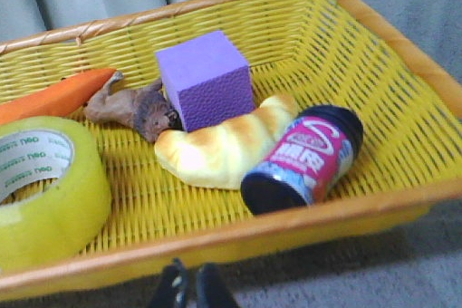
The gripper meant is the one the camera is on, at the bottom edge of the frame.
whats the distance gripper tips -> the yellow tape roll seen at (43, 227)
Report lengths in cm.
About 17.9cm
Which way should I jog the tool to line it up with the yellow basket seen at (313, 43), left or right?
Right
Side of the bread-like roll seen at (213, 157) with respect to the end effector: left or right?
Right
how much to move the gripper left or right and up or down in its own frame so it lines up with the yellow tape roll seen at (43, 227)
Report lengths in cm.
Left 8.6cm; down 5.5cm
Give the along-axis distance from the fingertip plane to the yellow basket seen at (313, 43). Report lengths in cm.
About 32.6cm
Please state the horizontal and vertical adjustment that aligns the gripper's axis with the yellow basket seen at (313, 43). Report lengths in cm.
Right 12.2cm; up 4.0cm
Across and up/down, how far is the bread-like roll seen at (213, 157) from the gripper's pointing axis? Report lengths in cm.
Right 2.1cm; down 2.5cm
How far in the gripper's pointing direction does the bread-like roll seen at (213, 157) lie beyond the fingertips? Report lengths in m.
About 0.194m
